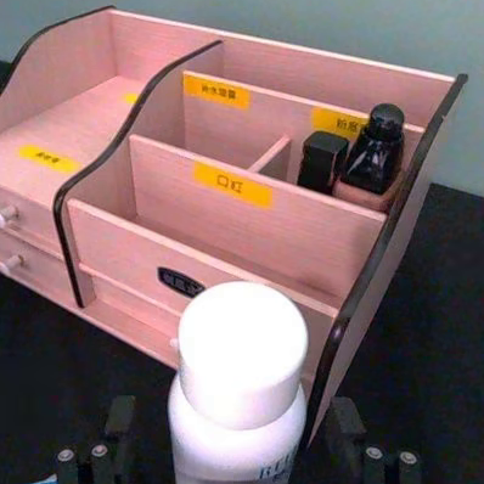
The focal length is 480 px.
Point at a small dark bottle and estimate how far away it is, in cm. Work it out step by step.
Location: (375, 156)
Edge pixels: (361, 187), (399, 108)
Span in the image = √((399 - 361)² + (187 - 108)²) = 88 px
Physical span ≈ 4.1 cm
Distance = focal length × physical span / span in the image = 480 × 4.1 / 88 = 22.4 cm
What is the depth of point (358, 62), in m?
0.301
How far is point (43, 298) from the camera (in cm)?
33.2
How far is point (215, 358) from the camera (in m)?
0.123
